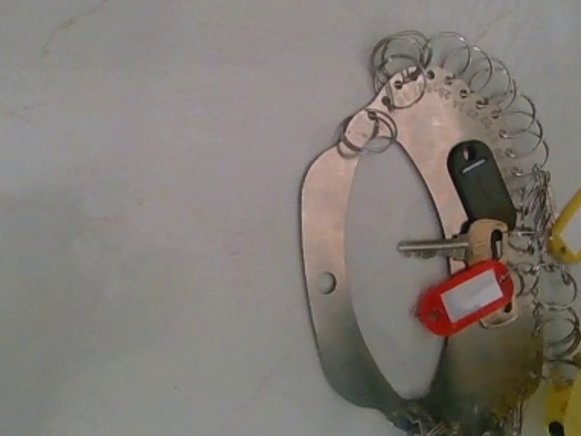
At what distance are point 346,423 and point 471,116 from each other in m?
0.147

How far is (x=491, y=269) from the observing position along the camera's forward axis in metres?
0.274

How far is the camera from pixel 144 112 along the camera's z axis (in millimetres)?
222

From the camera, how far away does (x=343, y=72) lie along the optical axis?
0.835 feet

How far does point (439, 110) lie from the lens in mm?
273

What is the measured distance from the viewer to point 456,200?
276 millimetres

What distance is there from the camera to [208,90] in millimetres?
232

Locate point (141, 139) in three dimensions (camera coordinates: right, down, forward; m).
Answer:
(-0.056, -0.030, 0.222)

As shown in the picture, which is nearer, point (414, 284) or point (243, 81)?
point (243, 81)

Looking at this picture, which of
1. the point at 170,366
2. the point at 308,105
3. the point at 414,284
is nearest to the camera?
the point at 170,366

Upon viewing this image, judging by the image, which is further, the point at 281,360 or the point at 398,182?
the point at 398,182

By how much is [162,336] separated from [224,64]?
0.108 meters

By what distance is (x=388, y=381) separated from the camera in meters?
0.262

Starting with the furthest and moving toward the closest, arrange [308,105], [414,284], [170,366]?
[414,284] > [308,105] > [170,366]

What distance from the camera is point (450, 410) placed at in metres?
0.273

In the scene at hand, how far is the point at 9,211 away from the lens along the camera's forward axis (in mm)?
205

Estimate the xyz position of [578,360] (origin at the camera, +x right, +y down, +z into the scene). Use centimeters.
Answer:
(13.5, 6.7, 29.3)

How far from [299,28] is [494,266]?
13.6 cm

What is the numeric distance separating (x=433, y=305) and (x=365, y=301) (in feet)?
0.102

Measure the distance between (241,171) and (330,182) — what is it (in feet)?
0.128

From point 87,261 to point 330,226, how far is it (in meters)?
0.098

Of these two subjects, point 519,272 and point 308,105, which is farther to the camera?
point 519,272

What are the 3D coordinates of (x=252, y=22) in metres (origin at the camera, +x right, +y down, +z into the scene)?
(-0.015, -0.080, 0.238)
